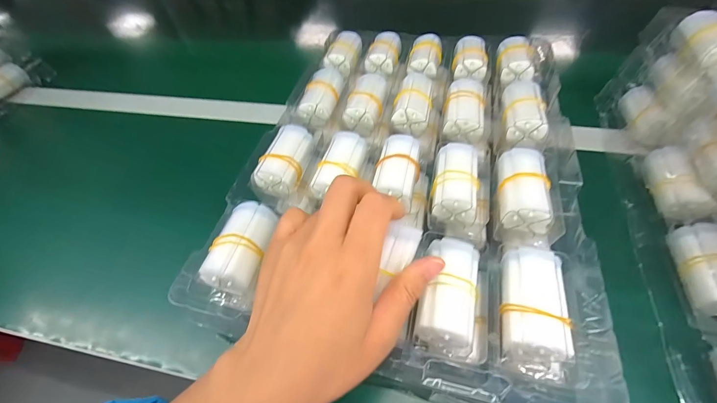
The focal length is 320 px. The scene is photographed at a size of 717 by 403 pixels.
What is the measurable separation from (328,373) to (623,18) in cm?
174.1

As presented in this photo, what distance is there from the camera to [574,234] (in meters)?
0.226

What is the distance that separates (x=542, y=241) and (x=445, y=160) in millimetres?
100

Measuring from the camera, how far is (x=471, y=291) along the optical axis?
0.660 feet

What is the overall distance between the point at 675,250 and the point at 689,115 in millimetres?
135

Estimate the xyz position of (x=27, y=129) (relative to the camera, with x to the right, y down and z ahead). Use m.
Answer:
(-0.490, -0.106, 0.472)

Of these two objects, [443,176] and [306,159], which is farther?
[306,159]

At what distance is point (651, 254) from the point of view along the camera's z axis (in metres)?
0.275

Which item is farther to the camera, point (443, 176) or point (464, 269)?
point (443, 176)

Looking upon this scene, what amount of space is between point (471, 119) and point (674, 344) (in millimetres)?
232

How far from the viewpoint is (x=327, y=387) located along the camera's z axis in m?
0.151

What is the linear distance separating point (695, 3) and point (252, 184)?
1579 millimetres

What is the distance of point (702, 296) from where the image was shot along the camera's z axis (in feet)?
0.784

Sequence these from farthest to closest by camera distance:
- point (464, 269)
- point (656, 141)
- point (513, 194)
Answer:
point (656, 141) → point (513, 194) → point (464, 269)

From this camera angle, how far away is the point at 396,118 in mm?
316

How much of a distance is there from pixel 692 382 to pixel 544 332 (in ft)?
0.449

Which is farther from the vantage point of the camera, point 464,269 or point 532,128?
point 532,128

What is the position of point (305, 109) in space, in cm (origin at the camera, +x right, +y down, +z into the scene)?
(-5.6, -9.7, 33.6)

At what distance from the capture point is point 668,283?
26.3cm

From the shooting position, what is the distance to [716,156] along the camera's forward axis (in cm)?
26.3

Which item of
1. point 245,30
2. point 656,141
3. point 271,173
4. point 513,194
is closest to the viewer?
point 513,194

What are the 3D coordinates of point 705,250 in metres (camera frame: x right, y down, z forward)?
(0.267, 0.037, 0.245)

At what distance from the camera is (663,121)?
31.9 centimetres
